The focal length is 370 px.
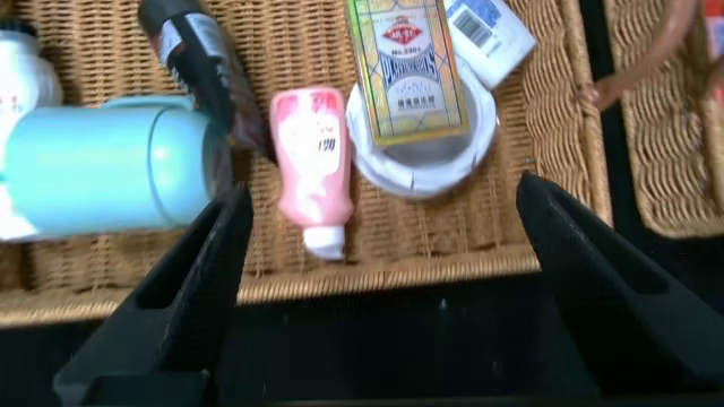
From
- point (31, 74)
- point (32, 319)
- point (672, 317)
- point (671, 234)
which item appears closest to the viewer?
point (672, 317)

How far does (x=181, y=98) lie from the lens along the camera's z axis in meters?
0.262

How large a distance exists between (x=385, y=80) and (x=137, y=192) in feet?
0.525

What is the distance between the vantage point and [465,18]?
25.3cm

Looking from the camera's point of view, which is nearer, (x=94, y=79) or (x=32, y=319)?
(x=32, y=319)

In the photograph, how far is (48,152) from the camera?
19.6cm

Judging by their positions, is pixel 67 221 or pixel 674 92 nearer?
pixel 67 221

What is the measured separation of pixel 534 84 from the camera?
0.877 ft

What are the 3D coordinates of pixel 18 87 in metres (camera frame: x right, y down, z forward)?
(-0.221, -0.075, 0.238)

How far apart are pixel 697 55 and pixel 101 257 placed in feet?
1.399

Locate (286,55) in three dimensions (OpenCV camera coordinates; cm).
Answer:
(-5.4, -11.5, 28.6)

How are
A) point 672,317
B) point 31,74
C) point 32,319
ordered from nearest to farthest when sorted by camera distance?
point 672,317 < point 32,319 < point 31,74

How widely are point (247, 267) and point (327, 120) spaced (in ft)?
0.397

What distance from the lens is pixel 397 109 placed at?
0.759ft

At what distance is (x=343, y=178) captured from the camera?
0.246 meters

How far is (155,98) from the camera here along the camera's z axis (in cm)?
26.1

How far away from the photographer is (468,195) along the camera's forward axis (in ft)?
0.908

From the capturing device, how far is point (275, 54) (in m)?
0.284

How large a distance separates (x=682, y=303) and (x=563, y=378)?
24.4 cm

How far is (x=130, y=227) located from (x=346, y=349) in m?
0.166

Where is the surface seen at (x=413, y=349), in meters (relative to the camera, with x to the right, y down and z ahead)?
(0.043, 0.109, 0.268)

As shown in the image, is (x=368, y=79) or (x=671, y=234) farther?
(x=671, y=234)

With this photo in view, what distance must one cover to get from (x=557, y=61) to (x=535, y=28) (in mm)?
35
